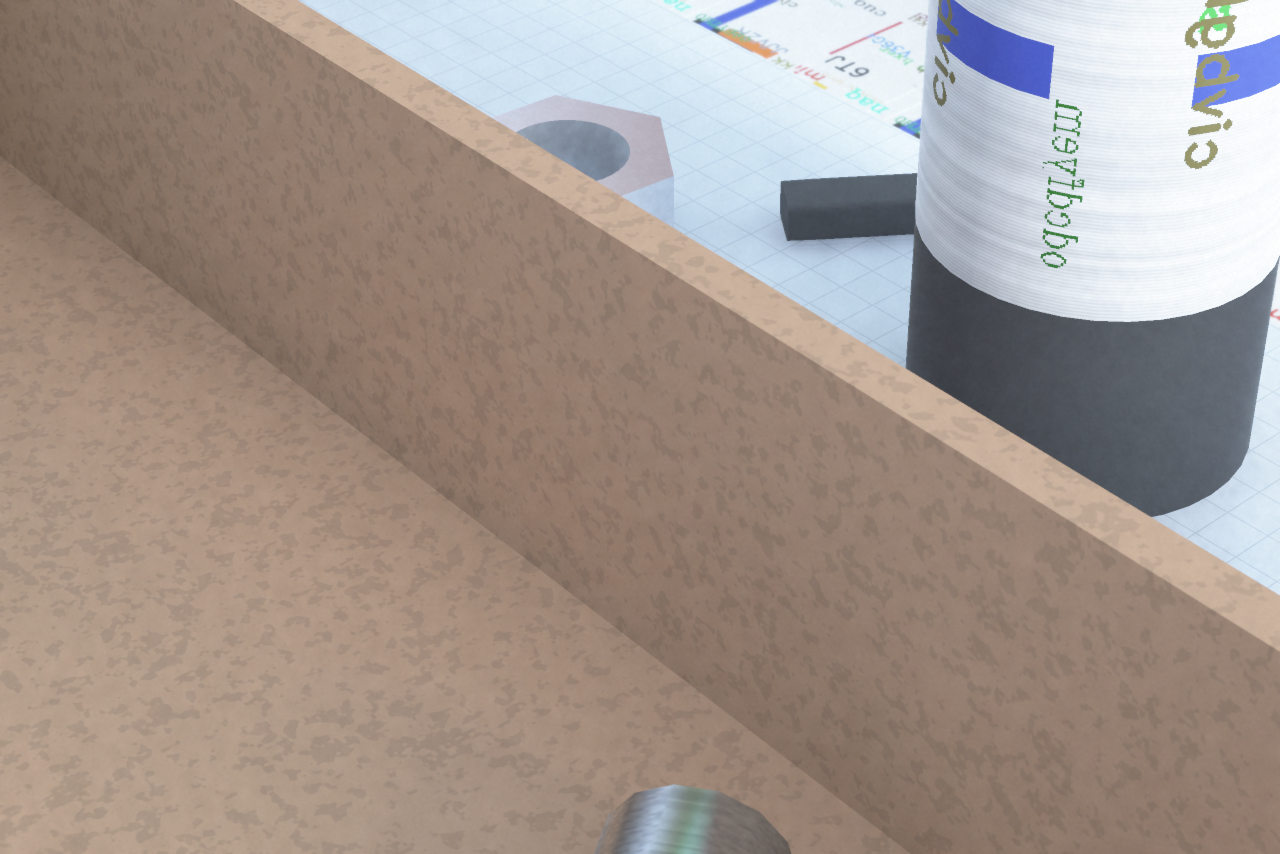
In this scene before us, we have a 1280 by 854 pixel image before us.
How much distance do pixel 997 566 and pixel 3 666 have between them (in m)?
0.16

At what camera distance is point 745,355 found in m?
0.35

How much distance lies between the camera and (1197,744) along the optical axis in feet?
1.01

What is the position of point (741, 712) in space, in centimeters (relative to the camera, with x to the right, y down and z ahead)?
(1.5, 4.2, 38.6)

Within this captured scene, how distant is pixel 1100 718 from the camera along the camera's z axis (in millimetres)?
320

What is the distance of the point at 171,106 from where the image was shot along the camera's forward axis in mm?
454

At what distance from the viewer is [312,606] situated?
41.0 cm

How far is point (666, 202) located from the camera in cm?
48.4

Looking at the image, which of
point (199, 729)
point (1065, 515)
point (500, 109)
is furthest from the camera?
point (500, 109)

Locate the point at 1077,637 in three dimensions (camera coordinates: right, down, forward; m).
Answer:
(0.053, 0.026, 0.318)

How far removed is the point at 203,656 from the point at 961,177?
13.9 centimetres

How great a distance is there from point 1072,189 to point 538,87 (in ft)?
0.60

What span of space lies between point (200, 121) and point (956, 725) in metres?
0.18

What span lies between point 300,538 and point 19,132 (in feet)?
0.44

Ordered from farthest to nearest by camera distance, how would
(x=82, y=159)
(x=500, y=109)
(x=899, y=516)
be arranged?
(x=500, y=109) > (x=82, y=159) > (x=899, y=516)

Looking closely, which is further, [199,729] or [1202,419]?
[1202,419]

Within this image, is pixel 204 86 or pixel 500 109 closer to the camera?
pixel 204 86

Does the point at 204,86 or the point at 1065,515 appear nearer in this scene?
the point at 1065,515

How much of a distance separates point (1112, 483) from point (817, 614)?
86mm

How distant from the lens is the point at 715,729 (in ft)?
1.27

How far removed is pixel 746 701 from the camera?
384 mm

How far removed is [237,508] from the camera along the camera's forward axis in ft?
1.41

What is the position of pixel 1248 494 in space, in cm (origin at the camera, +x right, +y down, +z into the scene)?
(10.2, 1.1, 43.6)
